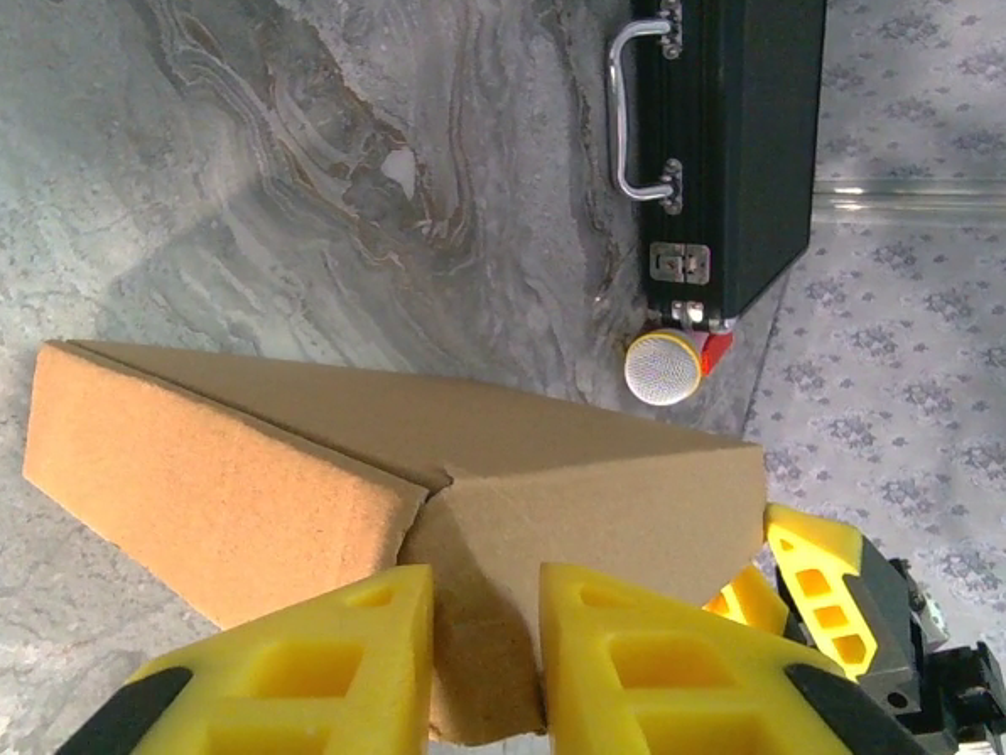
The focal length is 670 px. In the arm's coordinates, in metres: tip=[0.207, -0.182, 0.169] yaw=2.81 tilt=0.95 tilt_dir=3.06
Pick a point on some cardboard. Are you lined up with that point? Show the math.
Cardboard: at (265, 483)
Where the gripper would land if lowered vertically: (306, 520)
Gap right in the image ≈ -0.002 m
Gap up in the image ≈ 0.005 m
Image right, in the arm's axes = (cos(yaw), sin(yaw)) = (cos(2.81), sin(2.81)) = (-0.946, 0.326)
Image up, in the arm's axes = (-sin(yaw), cos(yaw)) = (-0.326, -0.946)
Move = gap right × image right + gap up × image up = -0.002 × (-0.946, 0.326) + 0.005 × (-0.326, -0.946) = (0.000, -0.005) m
New position = tip + move = (0.207, -0.182) + (0.000, -0.005) = (0.207, -0.187) m
Distance to move = √(0.000² + (-0.005)²) = 0.005 m
Lined up (within 0.02 m)? 0.005 < 0.02, so yes
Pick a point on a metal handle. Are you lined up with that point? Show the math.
Metal handle: at (665, 27)
Where the gripper would land if lowered vertically: (306, 520)
Gap right in the image ≈ 0.331 m
Gap up in the image ≈ 0.146 m
Image right, in the arm's axes = (cos(yaw), sin(yaw)) = (cos(2.81), sin(2.81)) = (-0.946, 0.326)
Image up, in the arm's axes = (-sin(yaw), cos(yaw)) = (-0.326, -0.946)
Move = gap right × image right + gap up × image up = 0.331 × (-0.946, 0.326) + 0.146 × (-0.326, -0.946) = (-0.361, -0.030) m
New position = tip + move = (0.207, -0.182) + (-0.361, -0.030) = (-0.154, -0.212) m
Distance to move = √((-0.361)² + (-0.030)²) = 0.362 m
Lined up (within 0.02 m)? 0.362 ≥ 0.02, so no
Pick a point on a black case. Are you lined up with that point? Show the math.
Black case: at (726, 108)
Where the gripper would land if lowered vertically: (306, 520)
Gap right in the image ≈ 0.354 m
Gap up in the image ≈ 0.101 m
Image right, in the arm's axes = (cos(yaw), sin(yaw)) = (cos(2.81), sin(2.81)) = (-0.946, 0.326)
Image up, in the arm's axes = (-sin(yaw), cos(yaw)) = (-0.326, -0.946)
Move = gap right × image right + gap up × image up = 0.354 × (-0.946, 0.326) + 0.101 × (-0.326, -0.946) = (-0.368, 0.020) m
New position = tip + move = (0.207, -0.182) + (-0.368, 0.020) = (-0.161, -0.162) m
Distance to move = √((-0.368)² + 0.020²) = 0.369 m
Lined up (within 0.02 m)? 0.369 ≥ 0.02, so no
